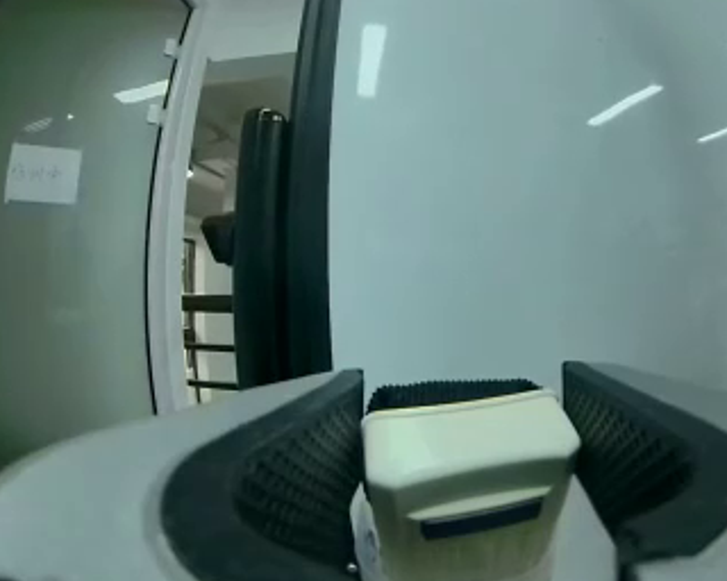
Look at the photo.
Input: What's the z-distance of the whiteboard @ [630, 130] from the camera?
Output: Roughly 14.2 centimetres
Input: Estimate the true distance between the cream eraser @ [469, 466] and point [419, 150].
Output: Roughly 13.2 centimetres
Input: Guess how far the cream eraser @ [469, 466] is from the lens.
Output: Roughly 6.9 centimetres
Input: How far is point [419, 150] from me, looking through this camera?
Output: Roughly 15.1 centimetres
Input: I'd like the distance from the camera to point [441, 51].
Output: Roughly 14.6 centimetres
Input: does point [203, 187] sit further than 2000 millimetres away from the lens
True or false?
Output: True
